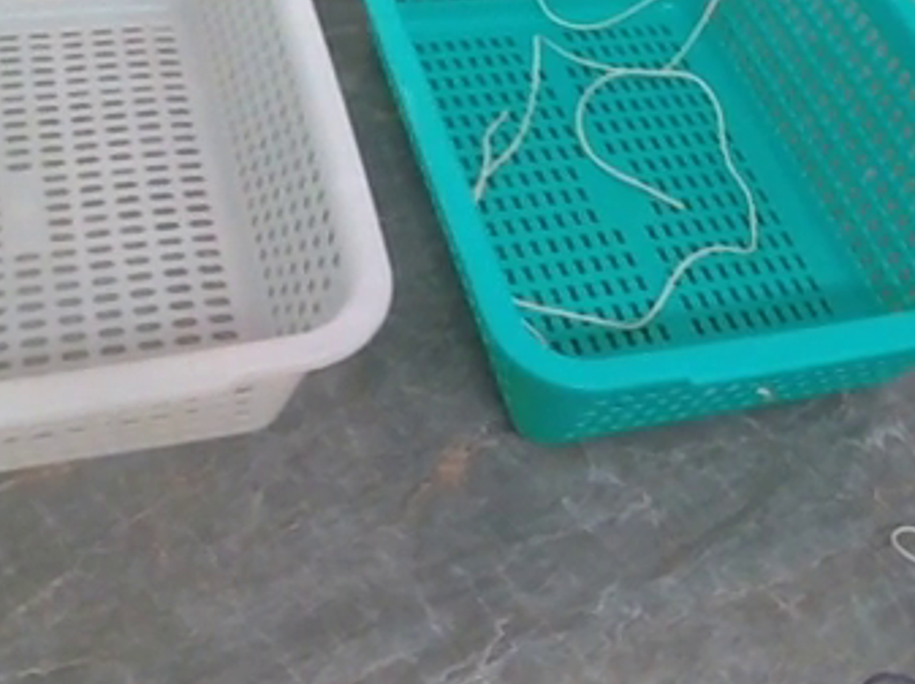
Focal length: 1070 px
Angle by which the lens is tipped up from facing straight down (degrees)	37
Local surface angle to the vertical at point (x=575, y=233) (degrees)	89
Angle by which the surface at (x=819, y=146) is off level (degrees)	78
